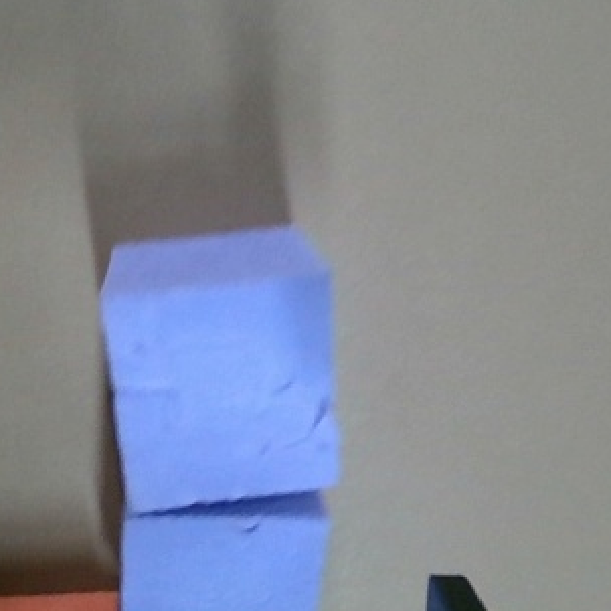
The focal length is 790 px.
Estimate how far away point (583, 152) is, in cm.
25.6
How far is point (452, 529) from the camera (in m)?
0.30
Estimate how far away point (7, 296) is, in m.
0.25
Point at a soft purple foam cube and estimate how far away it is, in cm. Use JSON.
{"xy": [221, 338], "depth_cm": 19.5}
